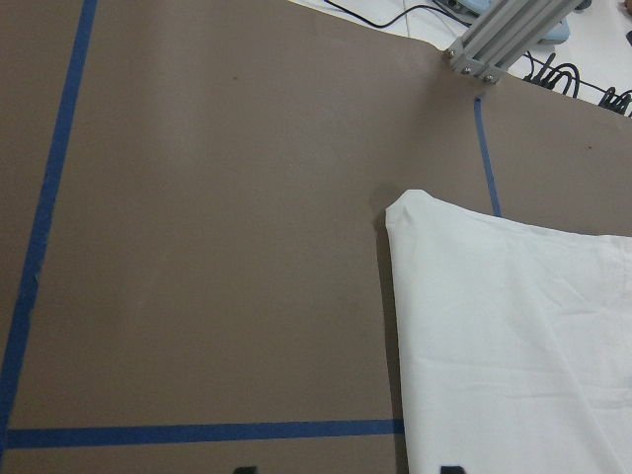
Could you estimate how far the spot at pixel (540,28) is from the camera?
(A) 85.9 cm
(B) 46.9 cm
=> B
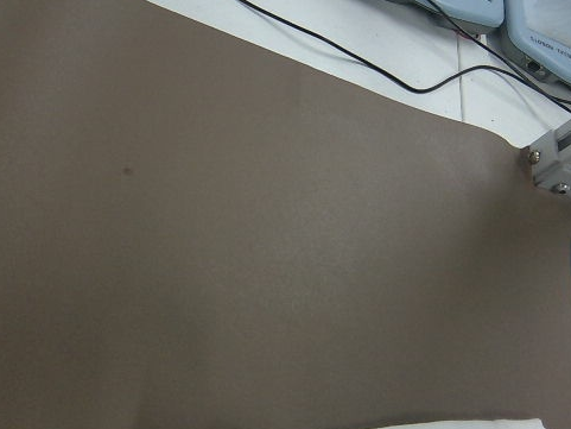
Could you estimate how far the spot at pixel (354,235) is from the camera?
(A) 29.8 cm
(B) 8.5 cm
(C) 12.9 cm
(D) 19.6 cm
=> A
